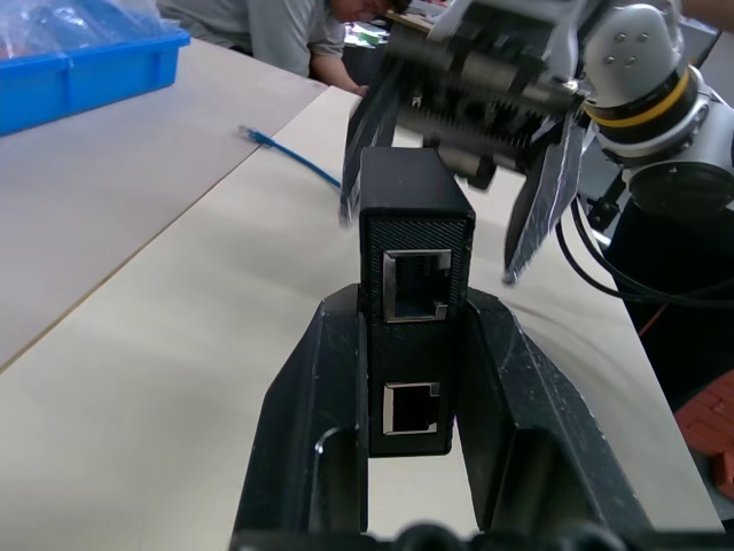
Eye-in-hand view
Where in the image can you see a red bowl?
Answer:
Not in frame.
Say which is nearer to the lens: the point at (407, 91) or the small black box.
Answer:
The small black box.
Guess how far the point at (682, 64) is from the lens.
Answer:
24.7 cm.
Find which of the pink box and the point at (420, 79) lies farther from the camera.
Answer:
No pink box visible.
